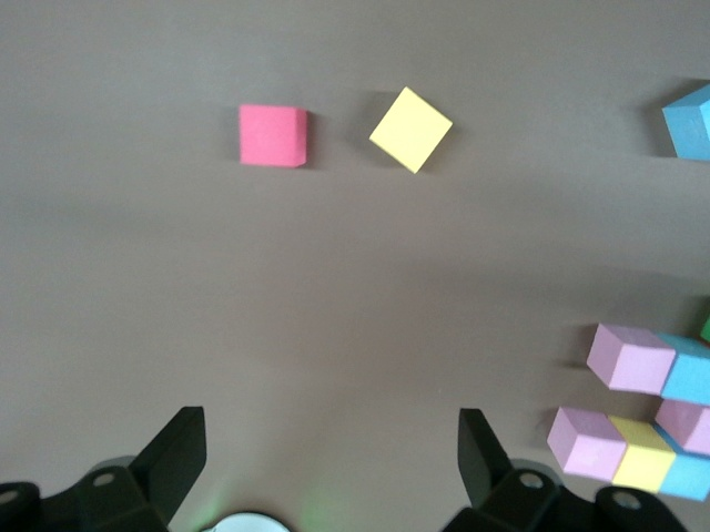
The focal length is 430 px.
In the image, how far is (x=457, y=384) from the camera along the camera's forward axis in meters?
0.591

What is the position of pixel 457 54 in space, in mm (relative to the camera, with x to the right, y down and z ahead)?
(108, -236, 467)

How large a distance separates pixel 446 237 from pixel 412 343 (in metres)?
0.150

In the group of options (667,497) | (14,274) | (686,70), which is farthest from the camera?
(667,497)

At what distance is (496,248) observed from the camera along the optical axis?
53.0 centimetres

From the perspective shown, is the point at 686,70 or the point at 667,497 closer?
the point at 686,70

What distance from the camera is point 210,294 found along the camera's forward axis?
573 mm

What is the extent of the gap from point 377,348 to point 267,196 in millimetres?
245

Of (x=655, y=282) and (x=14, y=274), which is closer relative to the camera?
(x=655, y=282)

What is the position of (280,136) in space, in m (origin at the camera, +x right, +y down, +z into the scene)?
(-0.082, -0.140, 0.448)

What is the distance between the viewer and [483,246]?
0.530 metres

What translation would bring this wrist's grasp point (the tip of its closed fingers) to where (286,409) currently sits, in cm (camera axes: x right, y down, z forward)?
(-9.3, 13.9, 45.7)

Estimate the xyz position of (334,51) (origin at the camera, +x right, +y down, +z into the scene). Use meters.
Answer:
(-0.027, -0.243, 0.474)

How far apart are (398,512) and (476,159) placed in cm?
54.1

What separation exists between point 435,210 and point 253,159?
0.219 meters

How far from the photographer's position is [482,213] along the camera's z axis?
51.8 centimetres

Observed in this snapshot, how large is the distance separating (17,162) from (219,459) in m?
0.492

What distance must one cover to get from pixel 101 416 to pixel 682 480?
31.99 inches

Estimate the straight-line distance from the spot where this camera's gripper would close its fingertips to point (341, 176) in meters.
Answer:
0.392

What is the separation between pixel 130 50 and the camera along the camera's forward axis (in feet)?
1.594

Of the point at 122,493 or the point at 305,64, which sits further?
the point at 305,64

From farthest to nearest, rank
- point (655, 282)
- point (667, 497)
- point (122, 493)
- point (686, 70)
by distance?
point (667, 497) → point (655, 282) → point (686, 70) → point (122, 493)

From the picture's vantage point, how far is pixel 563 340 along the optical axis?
1.845ft

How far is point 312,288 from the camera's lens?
0.561 meters

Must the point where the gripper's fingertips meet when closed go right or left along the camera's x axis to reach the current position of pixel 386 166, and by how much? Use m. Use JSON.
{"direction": "right", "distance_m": 0.044}

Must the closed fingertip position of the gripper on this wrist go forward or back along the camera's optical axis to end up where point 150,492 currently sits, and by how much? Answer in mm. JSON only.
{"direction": "back", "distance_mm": 49}

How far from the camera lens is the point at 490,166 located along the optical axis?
19.72 inches
